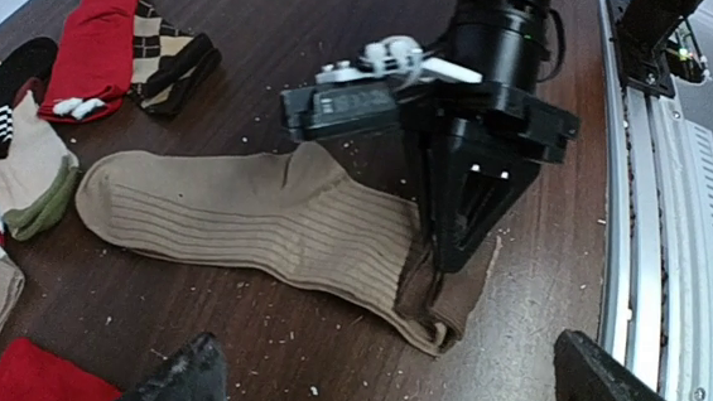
Which side of the tan sock at pixel (289, 217), left or right from the camera's view, is farther from the red sock at pixel (92, 69) for a hand to reach in?
Answer:
right
Panning a tight window horizontally from the red sock at pixel (92, 69) toward the tan sock at pixel (289, 217): is that a pan to the left or right?
Answer:
right
With y measured upward from the image's bottom edge, which of the tan sock at pixel (289, 217) or the red sock at pixel (92, 69) comes first when sorting by y descending?
Answer:
the red sock
